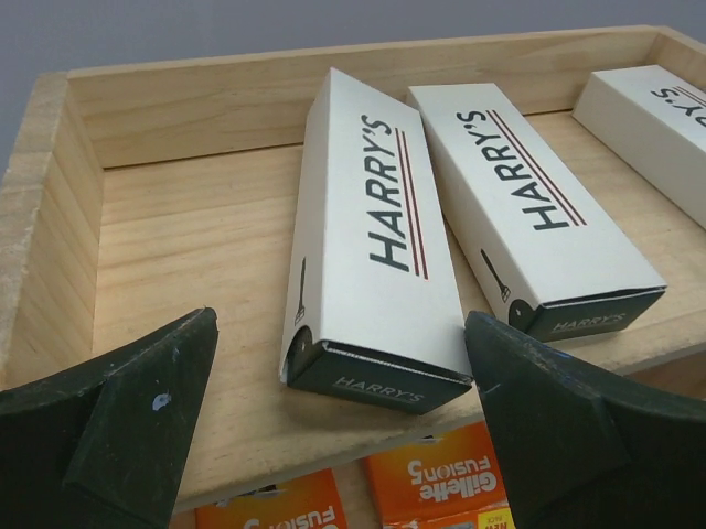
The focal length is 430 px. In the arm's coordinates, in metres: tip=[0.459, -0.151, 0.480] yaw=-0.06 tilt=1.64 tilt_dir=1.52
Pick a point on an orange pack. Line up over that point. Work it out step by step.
Orange pack: pixel (305, 501)
Spot straight below the gripper: (340, 320)
Offset right in the picture ≈ -0.009 m
Offset up in the picture ≈ 0.001 m
Picture right, in the arm's axes = (cos(yaw), sin(yaw)) = (cos(-0.06), sin(-0.06)) = (0.998, -0.060)
Picture up, in the arm's axes = (-sin(yaw), cos(yaw)) = (0.060, 0.998)
Move = offset right · picture right + offset up · picture up = -0.009 · (0.998, -0.060) + 0.001 · (0.060, 0.998) = (-0.009, 0.002) m
Goal = tip + move = (0.459, -0.151) + (-0.009, 0.002) = (0.450, -0.149) m
Length of the move = √((-0.009)² + 0.002²) = 0.009 m
Lined up before the move (within 0.02 m)? 0.009 < 0.02, so yes
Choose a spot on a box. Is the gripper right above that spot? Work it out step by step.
Box: pixel (559, 274)
Spot straight below the gripper: (340, 320)
Offset right in the picture ≈ 0.084 m
Offset up in the picture ≈ 0.023 m
Picture right, in the arm's axes = (cos(yaw), sin(yaw)) = (cos(-0.06), sin(-0.06)) = (0.998, -0.060)
Picture up, in the arm's axes = (-sin(yaw), cos(yaw)) = (0.060, 0.998)
Move = offset right · picture right + offset up · picture up = 0.084 · (0.998, -0.060) + 0.023 · (0.060, 0.998) = (0.085, 0.018) m
Goal = tip + move = (0.459, -0.151) + (0.085, 0.018) = (0.544, -0.133) m
Length of the move = √(0.085² + 0.018²) = 0.087 m
Lined up (within 0.02 m)? 0.087 ≥ 0.02, so no
